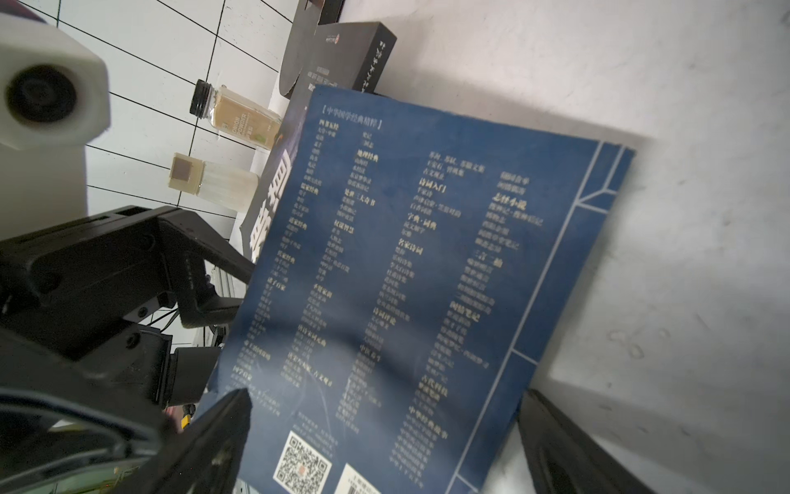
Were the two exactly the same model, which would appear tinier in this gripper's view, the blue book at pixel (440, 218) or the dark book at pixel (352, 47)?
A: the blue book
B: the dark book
B

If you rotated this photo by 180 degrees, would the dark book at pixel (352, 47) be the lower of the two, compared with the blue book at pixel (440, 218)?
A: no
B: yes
B

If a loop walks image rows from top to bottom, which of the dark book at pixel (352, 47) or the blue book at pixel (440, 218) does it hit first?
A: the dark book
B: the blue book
A

